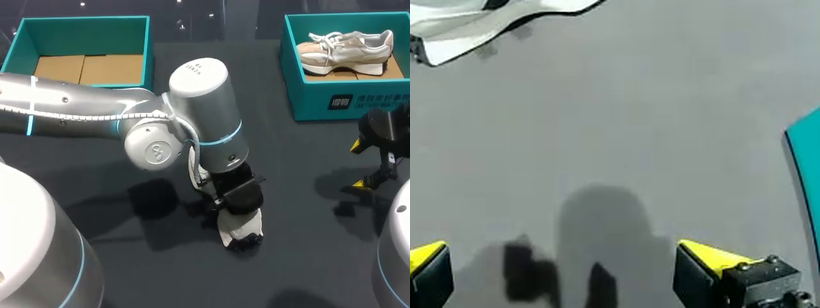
I need to know if the spot at 539,122 is closer than 0.1 m to the camera. -> No
Along the viewing direction, how far away is the spot at 544,172 in m? Just the number. -> 0.248
Camera-to-spot at 754,86 range in m? Just the number. -> 0.319
